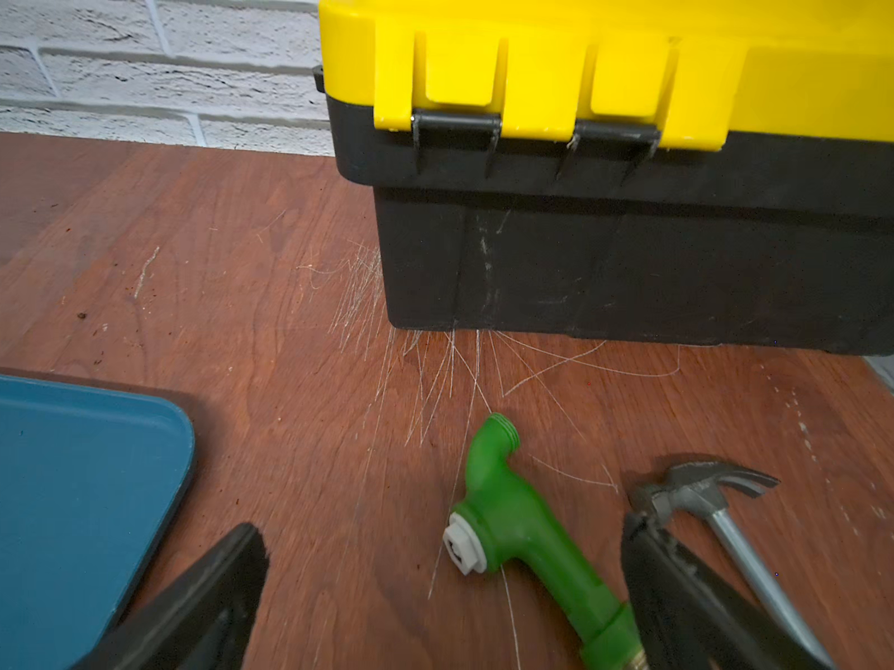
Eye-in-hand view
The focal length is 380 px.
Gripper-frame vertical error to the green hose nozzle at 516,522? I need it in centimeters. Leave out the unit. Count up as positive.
-3.6

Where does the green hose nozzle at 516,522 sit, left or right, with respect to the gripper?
right

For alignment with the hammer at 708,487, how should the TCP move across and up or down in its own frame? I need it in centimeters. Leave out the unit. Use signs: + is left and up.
-11.2, -4.3

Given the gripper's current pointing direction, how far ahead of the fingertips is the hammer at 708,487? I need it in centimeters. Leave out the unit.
5.6

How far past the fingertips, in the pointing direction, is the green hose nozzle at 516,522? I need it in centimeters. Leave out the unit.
3.4

